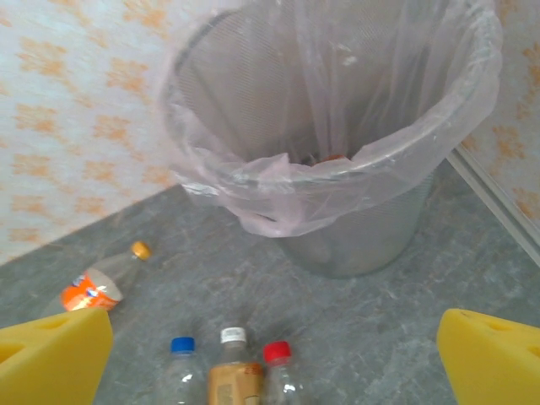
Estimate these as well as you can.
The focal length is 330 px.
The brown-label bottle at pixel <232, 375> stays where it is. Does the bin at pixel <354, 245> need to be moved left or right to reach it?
left
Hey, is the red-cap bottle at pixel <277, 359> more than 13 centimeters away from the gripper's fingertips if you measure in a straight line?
yes
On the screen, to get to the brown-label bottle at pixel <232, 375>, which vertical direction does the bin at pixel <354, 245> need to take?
down
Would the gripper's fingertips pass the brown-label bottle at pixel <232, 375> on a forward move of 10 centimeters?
no
